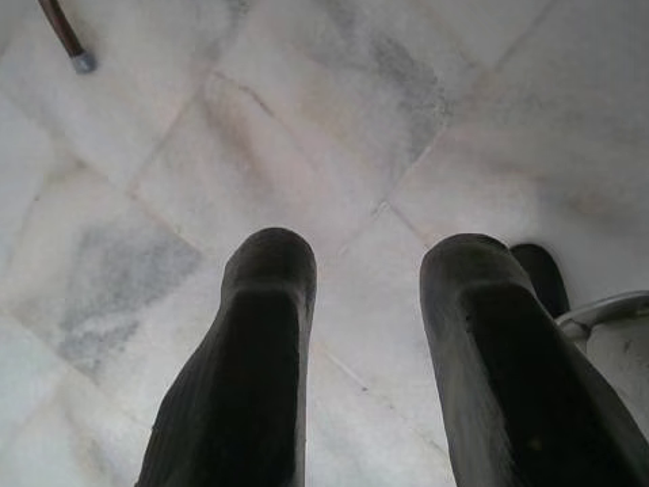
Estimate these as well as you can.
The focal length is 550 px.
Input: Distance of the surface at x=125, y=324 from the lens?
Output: I'd estimate 0.658 metres.
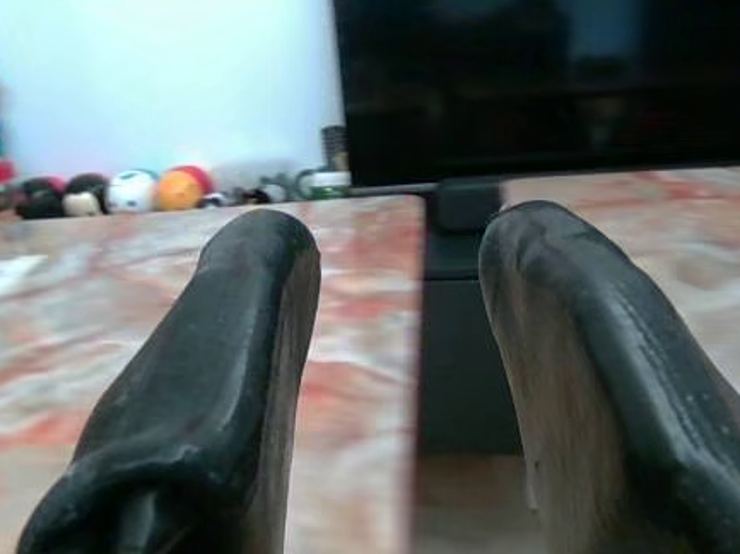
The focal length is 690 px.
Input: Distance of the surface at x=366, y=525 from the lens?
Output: I'd estimate 0.298 metres.
